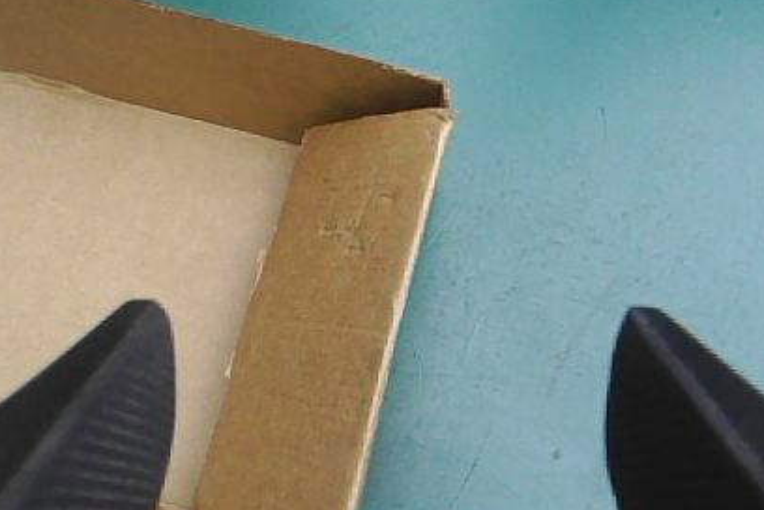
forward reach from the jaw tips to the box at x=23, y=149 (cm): 31.9
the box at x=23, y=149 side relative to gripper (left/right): left
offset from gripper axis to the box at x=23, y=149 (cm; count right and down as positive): [-17.8, 9.9]
